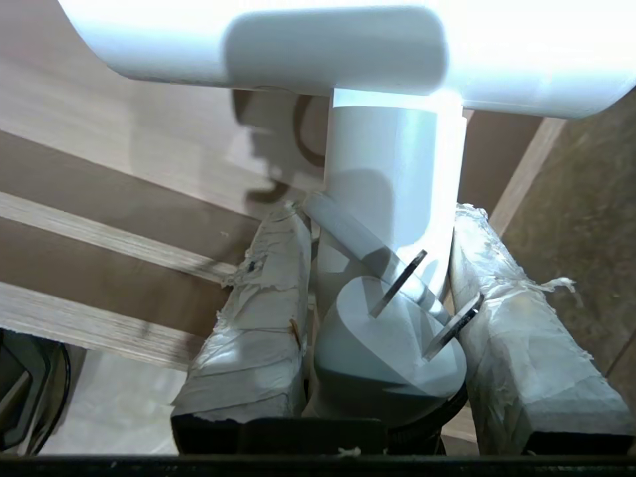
Q1. Tell which is farther away: the spot at pixel (124, 114) or the spot at pixel (62, 264).
A1. spot at pixel (124, 114)

Q2. From where this photo was taken, how far away is the spot at pixel (582, 322) in inches? Just the number.
A2. 12.6

Q3. Need depth of the spot at pixel (624, 176) from the camera. (in inches) Just the number.
A3. 12.6

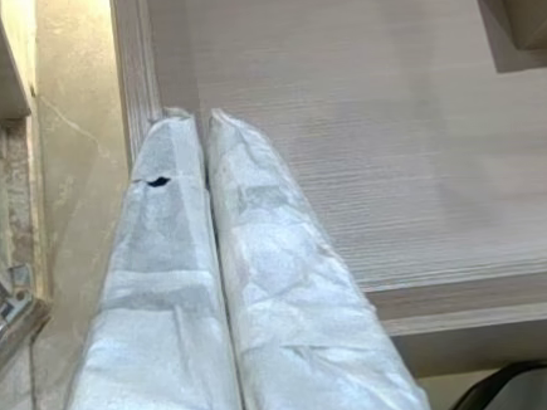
Q4. Tell which is farther away: the spot at pixel (516, 190) or the spot at pixel (6, 372).
A4. spot at pixel (6, 372)

Q5. From where this photo was taken, how far away is the spot at pixel (0, 97) in inches? Just the number.
A5. 26.2

Q6. Need depth of the spot at pixel (541, 156) from the camera. (in inches) Just the number.
A6. 21.1

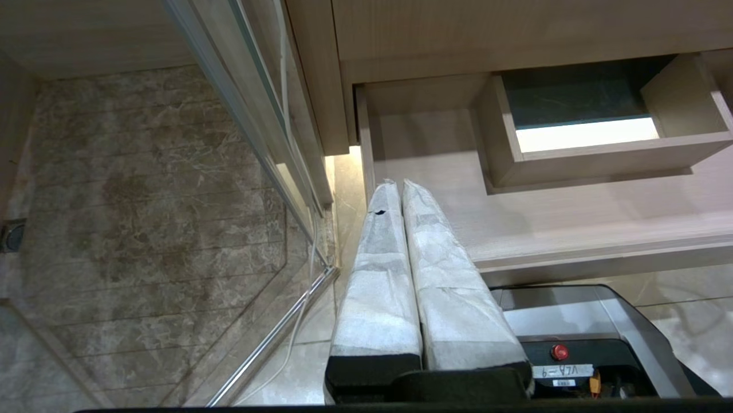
Q7. Tell which is farther away: the spot at pixel (109, 147) or the spot at pixel (316, 372).
A7. spot at pixel (109, 147)

Q8. From where this photo was taken, how far away is the spot at pixel (179, 397) in inches? Just the number.
A8. 32.2

Q9. Need depth of the spot at pixel (352, 119) from the camera. (in inches) Just the number.
A9. 28.3

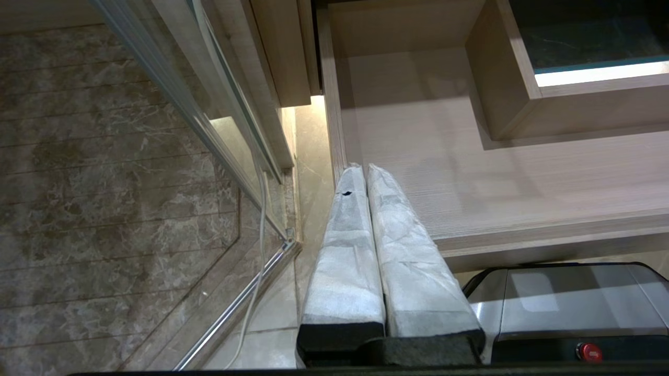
Q10. Tell which is farther away: the spot at pixel (424, 107) or the spot at pixel (564, 309).
A10. spot at pixel (424, 107)

Q11. From where this photo was taken, how far away is the spot at pixel (658, 120) in inches? Just the number.
A11. 20.8

Q12. Need depth of the spot at pixel (237, 39) from the camera. (in inches) Just the number.
A12. 16.0

